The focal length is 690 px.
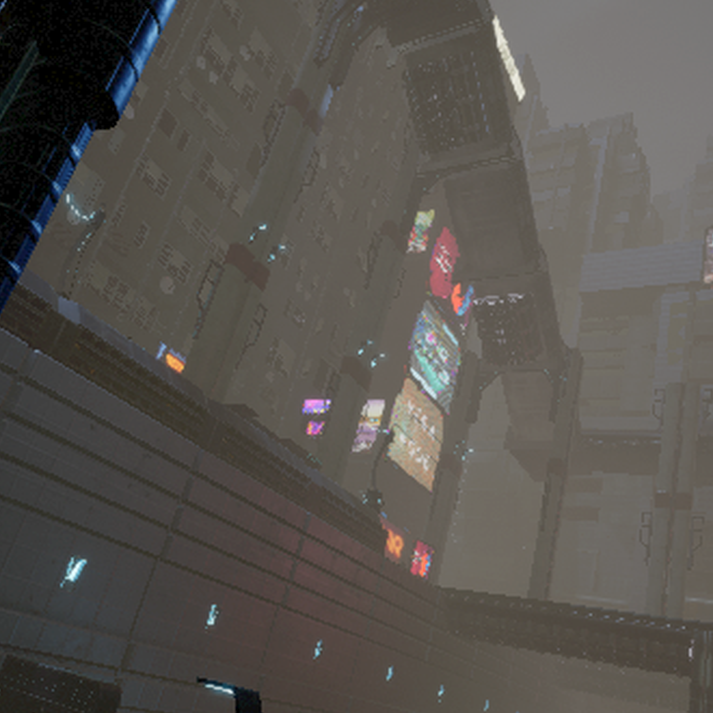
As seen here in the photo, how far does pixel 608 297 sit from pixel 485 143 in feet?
128

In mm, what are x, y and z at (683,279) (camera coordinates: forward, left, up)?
(68422, -32932, 7468)

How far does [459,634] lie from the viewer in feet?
113

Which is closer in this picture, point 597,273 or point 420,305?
point 420,305

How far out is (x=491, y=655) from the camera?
39.9m

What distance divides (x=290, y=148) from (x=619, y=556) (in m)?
44.9

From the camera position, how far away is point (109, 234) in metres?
32.9

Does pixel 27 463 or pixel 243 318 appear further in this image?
pixel 243 318

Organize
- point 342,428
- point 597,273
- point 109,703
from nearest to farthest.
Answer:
1. point 109,703
2. point 342,428
3. point 597,273

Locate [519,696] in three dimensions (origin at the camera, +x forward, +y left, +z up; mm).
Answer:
(42788, -10833, -22579)

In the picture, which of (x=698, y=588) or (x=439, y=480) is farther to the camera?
(x=698, y=588)

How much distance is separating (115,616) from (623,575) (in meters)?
49.7

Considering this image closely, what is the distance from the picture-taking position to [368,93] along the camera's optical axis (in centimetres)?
5247

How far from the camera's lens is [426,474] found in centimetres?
5452

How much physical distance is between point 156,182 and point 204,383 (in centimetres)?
1283

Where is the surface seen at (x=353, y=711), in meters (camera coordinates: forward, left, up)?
(27.56, 0.12, -14.97)

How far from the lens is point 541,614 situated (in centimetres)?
3178

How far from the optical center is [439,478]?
4476 centimetres

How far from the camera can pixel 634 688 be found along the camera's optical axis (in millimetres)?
45030

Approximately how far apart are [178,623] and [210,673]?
2.16 m

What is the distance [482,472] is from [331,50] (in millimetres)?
51608

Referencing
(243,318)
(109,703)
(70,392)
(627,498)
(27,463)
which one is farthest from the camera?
(627,498)

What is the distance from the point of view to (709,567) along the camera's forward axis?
50.9 m
